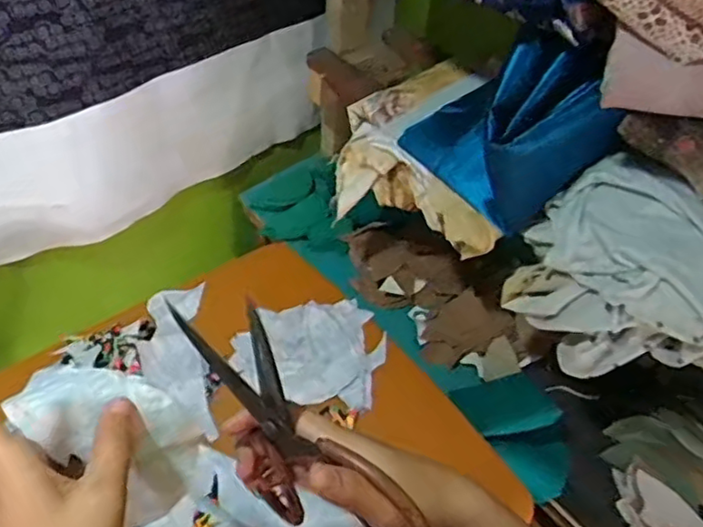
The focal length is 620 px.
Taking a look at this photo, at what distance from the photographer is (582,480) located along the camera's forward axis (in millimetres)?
764

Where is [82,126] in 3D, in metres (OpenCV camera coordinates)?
(-0.369, -0.188, 0.821)

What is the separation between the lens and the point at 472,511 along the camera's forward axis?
0.367m

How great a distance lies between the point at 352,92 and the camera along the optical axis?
95.4 centimetres

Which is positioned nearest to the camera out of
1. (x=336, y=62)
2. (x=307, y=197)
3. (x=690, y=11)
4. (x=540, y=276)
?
(x=690, y=11)

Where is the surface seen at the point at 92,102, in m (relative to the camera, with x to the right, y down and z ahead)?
(-0.351, -0.219, 0.808)

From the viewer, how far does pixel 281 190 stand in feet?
3.548

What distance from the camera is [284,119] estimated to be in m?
1.115

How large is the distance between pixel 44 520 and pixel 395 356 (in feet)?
1.775

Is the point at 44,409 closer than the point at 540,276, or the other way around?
the point at 44,409

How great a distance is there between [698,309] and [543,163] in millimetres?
203

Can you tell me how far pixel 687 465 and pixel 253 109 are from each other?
796 mm

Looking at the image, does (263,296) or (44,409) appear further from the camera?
(263,296)

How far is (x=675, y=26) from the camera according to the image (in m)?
0.487

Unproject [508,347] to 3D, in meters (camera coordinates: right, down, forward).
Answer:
(0.210, 0.113, 0.874)

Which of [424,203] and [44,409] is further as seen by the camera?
[424,203]

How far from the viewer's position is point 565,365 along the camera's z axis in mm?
701

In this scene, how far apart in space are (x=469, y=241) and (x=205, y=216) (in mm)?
652

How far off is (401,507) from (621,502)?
1.735 ft

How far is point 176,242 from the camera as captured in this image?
1.197m

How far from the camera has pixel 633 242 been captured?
23.99 inches

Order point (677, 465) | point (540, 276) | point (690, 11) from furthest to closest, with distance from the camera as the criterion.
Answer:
point (677, 465) → point (540, 276) → point (690, 11)

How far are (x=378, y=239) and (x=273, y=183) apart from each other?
0.232 m
